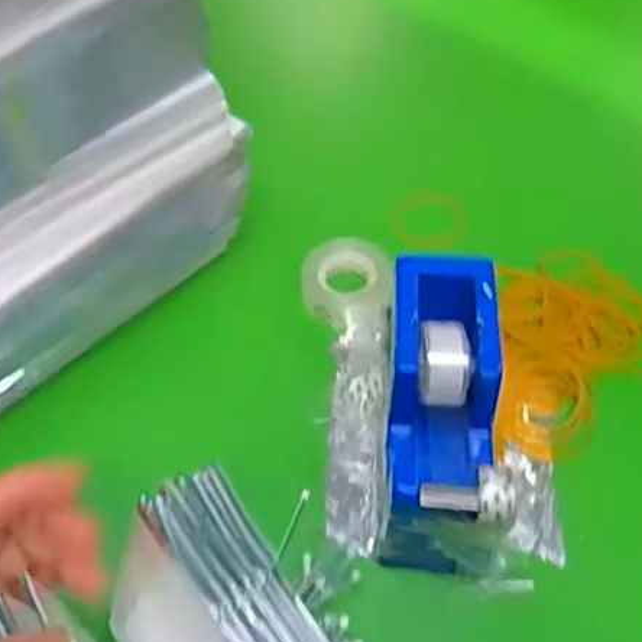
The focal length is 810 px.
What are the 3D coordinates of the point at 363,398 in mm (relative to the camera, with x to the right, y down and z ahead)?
(22, 40, 435)

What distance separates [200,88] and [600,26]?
439 mm

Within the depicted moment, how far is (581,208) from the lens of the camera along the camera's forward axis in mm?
675

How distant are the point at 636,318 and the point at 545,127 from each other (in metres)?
0.284

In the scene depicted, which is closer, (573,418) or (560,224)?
(573,418)

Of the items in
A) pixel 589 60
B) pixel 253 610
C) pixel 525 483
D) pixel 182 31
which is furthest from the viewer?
pixel 589 60

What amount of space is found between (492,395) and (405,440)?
0.047 metres

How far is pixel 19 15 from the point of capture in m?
0.292

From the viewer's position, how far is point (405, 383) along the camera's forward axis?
1.220 feet

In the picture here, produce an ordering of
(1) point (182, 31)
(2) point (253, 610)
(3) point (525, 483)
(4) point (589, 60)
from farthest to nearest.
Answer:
(4) point (589, 60)
(3) point (525, 483)
(1) point (182, 31)
(2) point (253, 610)

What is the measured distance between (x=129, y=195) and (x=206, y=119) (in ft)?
0.175

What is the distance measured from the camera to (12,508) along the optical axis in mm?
279

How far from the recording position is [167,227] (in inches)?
16.12

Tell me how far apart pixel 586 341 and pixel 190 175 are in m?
0.230

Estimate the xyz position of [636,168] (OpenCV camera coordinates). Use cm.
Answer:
(25.1, -12.2, 65.2)

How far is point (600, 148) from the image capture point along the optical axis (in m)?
0.670

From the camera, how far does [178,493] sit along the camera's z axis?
294 mm

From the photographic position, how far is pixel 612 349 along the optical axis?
0.450 m

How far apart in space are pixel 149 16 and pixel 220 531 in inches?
8.23

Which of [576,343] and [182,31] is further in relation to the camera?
[576,343]

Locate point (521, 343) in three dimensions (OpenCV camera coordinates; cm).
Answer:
(10.7, 1.1, 44.6)

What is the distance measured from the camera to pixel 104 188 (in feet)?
1.192

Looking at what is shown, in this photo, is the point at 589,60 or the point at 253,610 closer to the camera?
the point at 253,610
